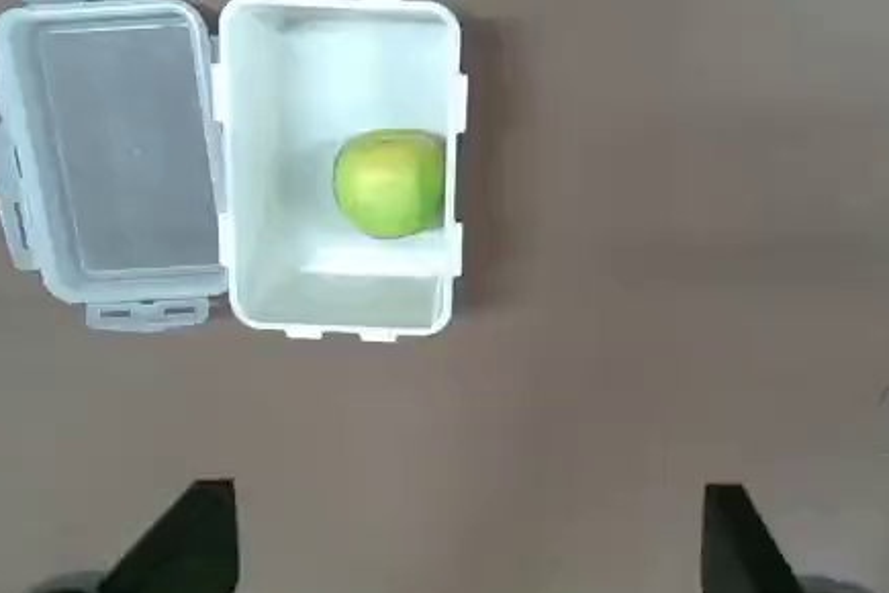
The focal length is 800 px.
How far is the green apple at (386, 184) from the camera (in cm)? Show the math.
Real span ≈ 7.3 cm
Edge pixels: (334, 184), (444, 184)
Span in the image = 444 − 334 = 110 px
Distance from the camera = focal length × real span / span in the image = 800 × 7.3 / 110 = 53.1 cm
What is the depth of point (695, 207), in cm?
62.5
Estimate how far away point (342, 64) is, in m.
0.595
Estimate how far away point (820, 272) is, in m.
0.639
